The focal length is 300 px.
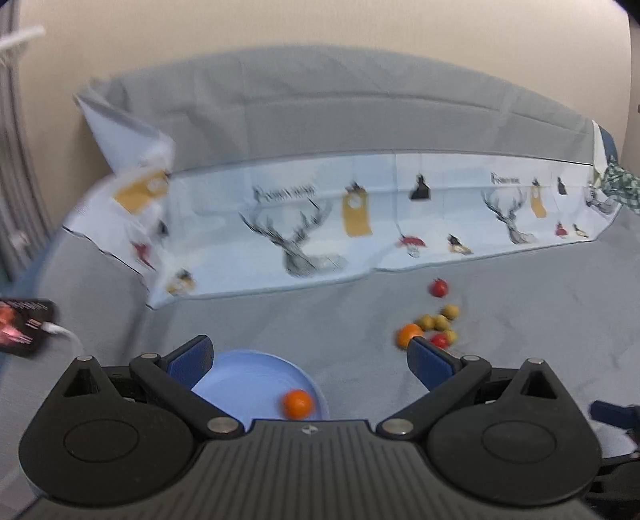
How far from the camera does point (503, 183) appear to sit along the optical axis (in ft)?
2.24

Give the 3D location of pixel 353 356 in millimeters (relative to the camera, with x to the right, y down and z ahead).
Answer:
(59, 129, 414)

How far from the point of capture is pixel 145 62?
51.7 centimetres

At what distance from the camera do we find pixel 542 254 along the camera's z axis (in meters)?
0.63

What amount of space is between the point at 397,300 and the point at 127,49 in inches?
33.99

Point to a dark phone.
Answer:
(24, 326)

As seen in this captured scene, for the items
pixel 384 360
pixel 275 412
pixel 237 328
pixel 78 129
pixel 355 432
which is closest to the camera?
pixel 355 432

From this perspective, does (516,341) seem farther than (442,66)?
No

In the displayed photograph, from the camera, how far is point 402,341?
0.42 metres

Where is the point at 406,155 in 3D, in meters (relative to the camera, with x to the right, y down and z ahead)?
(0.213, -0.253, 0.617)

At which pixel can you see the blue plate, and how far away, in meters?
[248,376], 0.368 meters

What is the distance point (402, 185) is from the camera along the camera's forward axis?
645mm

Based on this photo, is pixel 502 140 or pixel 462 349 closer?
pixel 462 349

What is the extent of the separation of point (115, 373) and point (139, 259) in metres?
0.46

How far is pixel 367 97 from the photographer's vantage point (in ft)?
1.81

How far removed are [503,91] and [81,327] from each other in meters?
1.02

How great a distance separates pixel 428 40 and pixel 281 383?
87.0cm

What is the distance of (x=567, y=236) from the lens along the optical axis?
70.6 centimetres

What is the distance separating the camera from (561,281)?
21.14 inches
